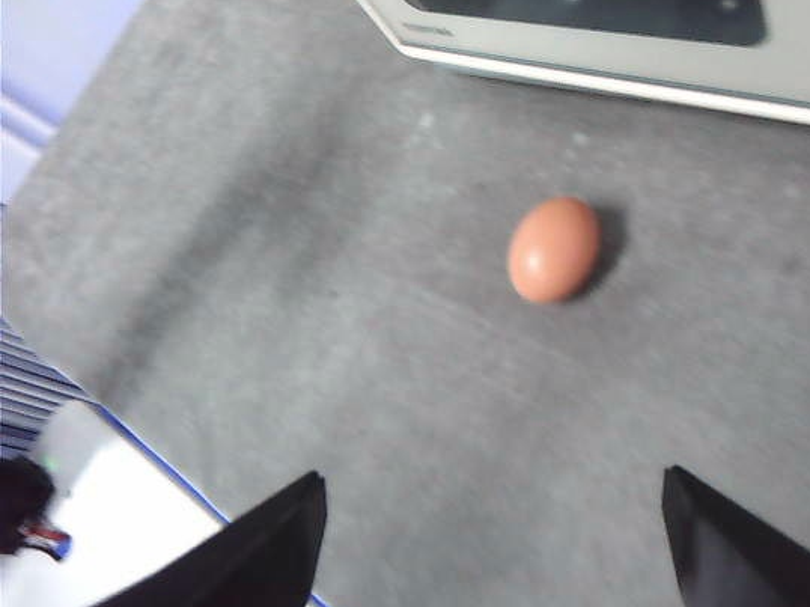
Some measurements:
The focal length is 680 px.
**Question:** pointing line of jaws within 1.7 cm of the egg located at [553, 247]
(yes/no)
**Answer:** no

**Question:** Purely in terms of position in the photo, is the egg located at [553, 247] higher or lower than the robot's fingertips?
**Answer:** higher

